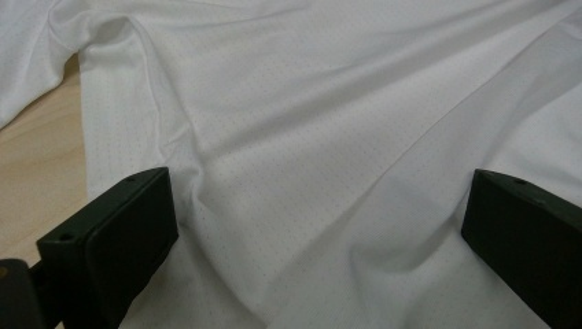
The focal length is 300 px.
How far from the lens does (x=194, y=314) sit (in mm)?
79

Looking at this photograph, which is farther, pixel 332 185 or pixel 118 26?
pixel 118 26

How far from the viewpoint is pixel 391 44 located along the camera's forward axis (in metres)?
0.133

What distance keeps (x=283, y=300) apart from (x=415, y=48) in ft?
0.386

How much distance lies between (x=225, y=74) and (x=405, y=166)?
83 millimetres

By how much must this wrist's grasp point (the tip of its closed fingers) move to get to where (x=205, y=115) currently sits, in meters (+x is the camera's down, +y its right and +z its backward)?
(-0.027, -0.044, -0.005)

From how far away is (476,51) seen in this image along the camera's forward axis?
0.438ft

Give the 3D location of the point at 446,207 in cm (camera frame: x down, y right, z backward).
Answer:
(1.3, 4.7, -9.0)

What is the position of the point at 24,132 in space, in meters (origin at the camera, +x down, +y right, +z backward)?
(-0.013, -0.106, -0.117)

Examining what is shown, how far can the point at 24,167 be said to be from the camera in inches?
4.33

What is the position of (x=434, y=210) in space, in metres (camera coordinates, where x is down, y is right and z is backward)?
(0.014, 0.043, -0.089)

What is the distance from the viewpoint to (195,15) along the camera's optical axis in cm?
14.3

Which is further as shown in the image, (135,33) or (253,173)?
(135,33)

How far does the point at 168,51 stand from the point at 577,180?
17.0 centimetres

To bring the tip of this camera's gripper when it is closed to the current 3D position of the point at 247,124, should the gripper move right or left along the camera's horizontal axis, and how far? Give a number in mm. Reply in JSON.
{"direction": "left", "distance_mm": 26}

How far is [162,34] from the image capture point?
13.8 centimetres

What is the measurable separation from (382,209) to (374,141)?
0.034 m

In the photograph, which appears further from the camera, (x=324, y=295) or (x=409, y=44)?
(x=409, y=44)

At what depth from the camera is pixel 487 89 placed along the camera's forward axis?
0.405 feet

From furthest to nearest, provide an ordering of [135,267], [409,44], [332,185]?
[409,44], [332,185], [135,267]

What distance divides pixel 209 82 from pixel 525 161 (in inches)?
4.75

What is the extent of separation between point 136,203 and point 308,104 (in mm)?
74

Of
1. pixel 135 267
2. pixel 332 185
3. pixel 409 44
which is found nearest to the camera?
pixel 135 267

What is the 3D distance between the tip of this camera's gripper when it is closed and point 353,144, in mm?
21

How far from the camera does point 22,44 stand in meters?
0.133

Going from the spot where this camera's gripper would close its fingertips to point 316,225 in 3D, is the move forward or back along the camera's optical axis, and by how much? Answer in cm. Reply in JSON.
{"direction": "back", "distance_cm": 2.5}

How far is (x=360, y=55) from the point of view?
132mm
